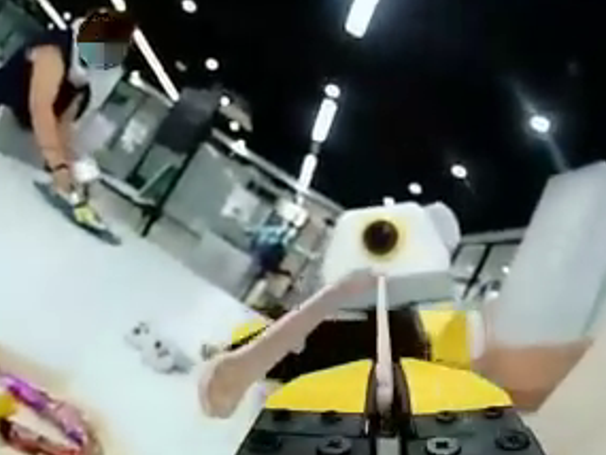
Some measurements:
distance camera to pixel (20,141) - 58.4 inches
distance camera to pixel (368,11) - 99.8 inches
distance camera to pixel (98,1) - 187.9 inches
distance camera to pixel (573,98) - 104.4 inches
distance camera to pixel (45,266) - 33.7 inches
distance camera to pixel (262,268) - 197.6 inches
